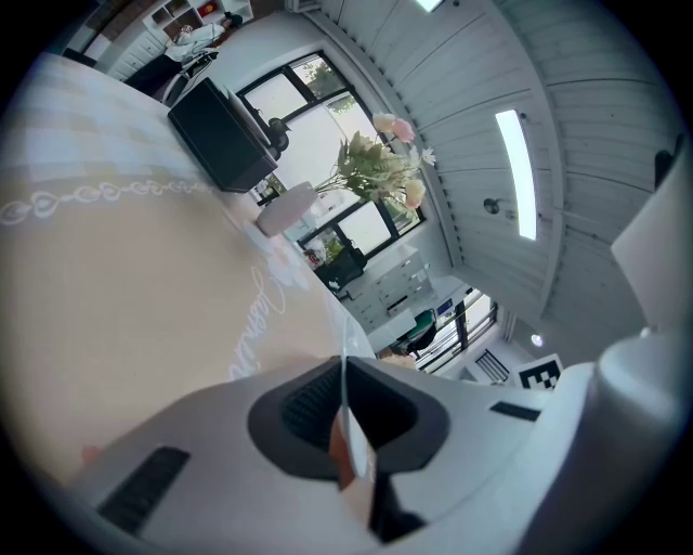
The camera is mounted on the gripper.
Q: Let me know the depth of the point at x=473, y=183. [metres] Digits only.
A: 1.67
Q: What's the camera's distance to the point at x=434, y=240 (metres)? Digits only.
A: 2.62
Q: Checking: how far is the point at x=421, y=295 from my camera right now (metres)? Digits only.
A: 2.54
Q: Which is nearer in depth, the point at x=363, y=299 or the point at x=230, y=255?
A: point at x=230, y=255
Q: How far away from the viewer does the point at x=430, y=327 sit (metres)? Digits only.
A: 2.70
